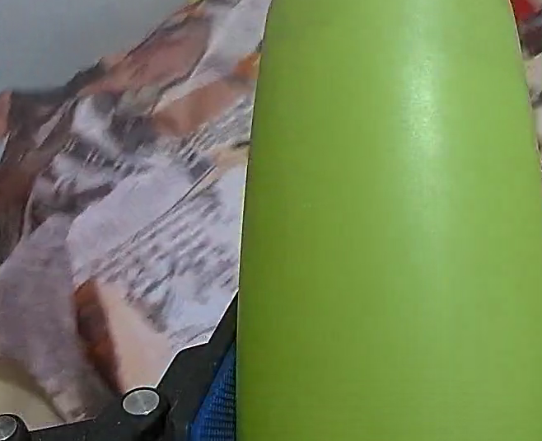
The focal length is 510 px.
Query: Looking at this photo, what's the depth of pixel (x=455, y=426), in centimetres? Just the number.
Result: 6.6
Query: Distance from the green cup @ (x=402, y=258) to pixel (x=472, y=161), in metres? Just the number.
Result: 0.021
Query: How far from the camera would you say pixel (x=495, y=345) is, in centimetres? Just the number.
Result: 6.9
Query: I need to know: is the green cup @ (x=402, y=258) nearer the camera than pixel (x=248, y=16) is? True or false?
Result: true
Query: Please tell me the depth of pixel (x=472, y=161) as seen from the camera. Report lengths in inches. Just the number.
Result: 3.1
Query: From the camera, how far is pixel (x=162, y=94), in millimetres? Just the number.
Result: 524
